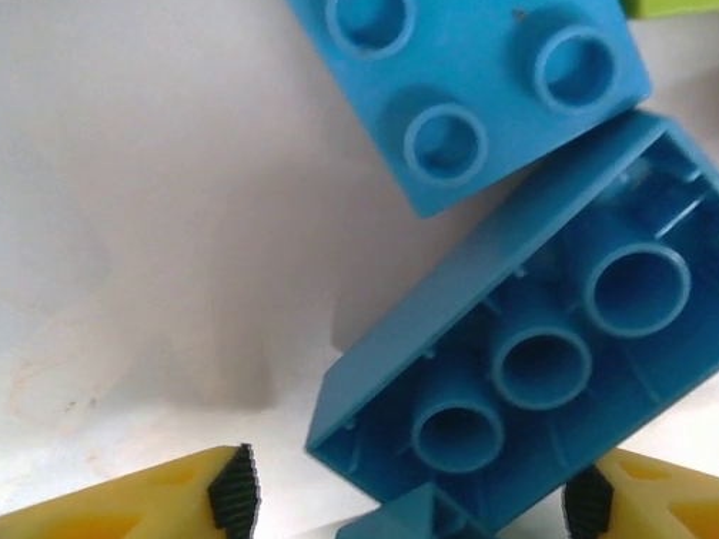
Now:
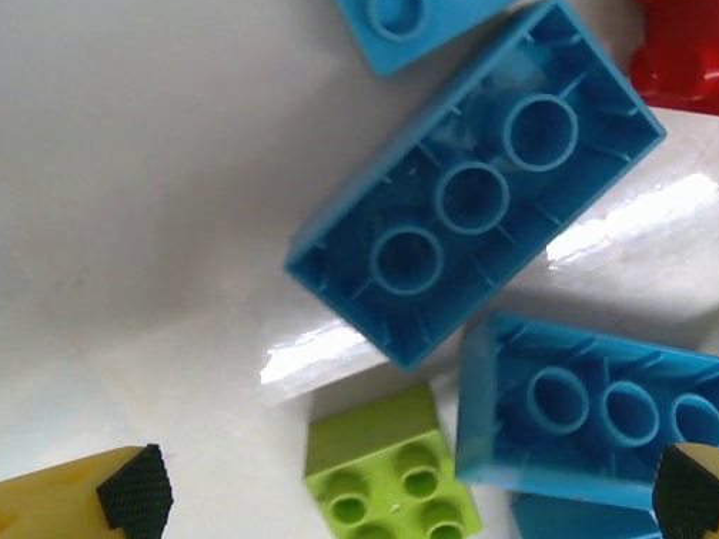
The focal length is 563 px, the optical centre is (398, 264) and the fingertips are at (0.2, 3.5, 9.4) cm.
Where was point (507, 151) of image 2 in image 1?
[590, 313]
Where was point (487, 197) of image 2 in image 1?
[564, 363]
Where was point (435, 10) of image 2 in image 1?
[495, 146]
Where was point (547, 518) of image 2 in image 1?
out of view
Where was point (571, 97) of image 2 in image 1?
[682, 226]
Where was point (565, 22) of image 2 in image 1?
[678, 153]
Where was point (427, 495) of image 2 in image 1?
out of view
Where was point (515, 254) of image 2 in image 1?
[600, 433]
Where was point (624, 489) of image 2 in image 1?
out of view
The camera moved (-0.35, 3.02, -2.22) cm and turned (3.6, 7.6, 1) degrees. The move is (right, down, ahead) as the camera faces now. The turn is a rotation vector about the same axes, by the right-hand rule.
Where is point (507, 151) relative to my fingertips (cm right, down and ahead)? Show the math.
Same point in image 1: (590, 313)
Lens distortion: small
With the camera's turn undone = (590, 313) rotated by (-3.6, -7.6, -1) degrees = (512, 344)
Disparity in y = 344 − 151 = 193 px
Pixels from centre = 344 − 264 = 80 px
Depth = (focal length × move down − pixels from centre × move ahead) / disparity = (563 × 3.02 − 80 × (-2.22)) / 193 = (1700.26 − (-177.6)) / 193 = 1877.86 / 193 = 9.7 cm
Right of the camera = (x − centre x) × depth / focal length = (507 − 398) × 9.7 / 563 = 1.9 cm
Down from the camera = (y − centre y) × depth / focal length = (151 − 264) × 9.7 / 563 = -1.9 cm
From the fingertips = (right, down, depth) − fingertips = (1.9, -1.9, 9.7) − (0.2, 3.5, 9.4) = (1.7, -5.4, 0.3) cm
Between the fingers? no
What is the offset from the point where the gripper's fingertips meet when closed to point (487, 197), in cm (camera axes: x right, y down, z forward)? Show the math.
Same point in image 1: (564, 363)
Lens distortion: small
With the camera's turn undone = (564, 363) rotated by (-3.6, -7.6, -1) degrees = (489, 394)
Disparity in y = 394 − 197 = 197 px
Pixels from centre = 394 − 264 = 130 px
Depth = (focal length × move down − pixels from centre × move ahead) / disparity = (563 × 3.02 − 130 × (-2.22)) / 197 = (1700.26 − (-288.6)) / 197 = 1988.86 / 197 = 10.1 cm
Right of the camera = (x − centre x) × depth / focal length = (487 − 398) × 10.1 / 563 = 1.6 cm
Down from the camera = (y − centre y) × depth / focal length = (197 − 264) × 10.1 / 563 = -1.2 cm
From the fingertips = (right, down, depth) − fingertips = (1.6, -1.2, 10.1) − (0.2, 3.5, 9.4) = (1.4, -4.7, 0.7) cm
Between the fingers? no
